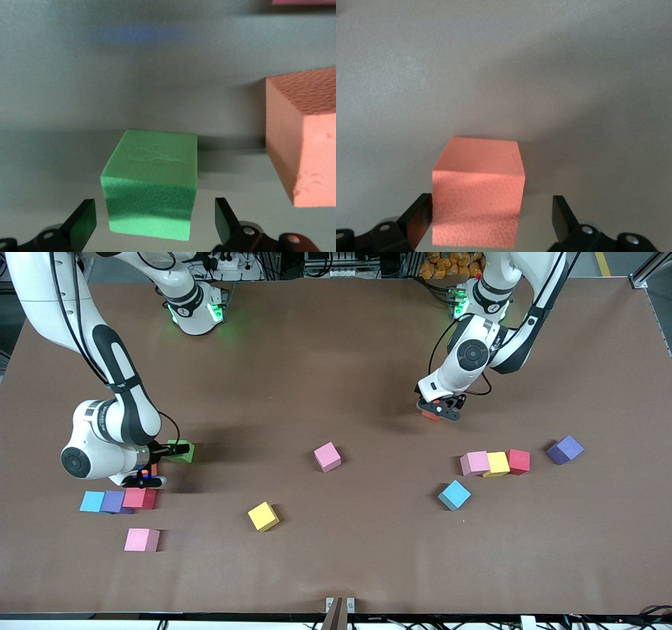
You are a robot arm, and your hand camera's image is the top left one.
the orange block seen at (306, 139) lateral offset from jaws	right 7.5cm
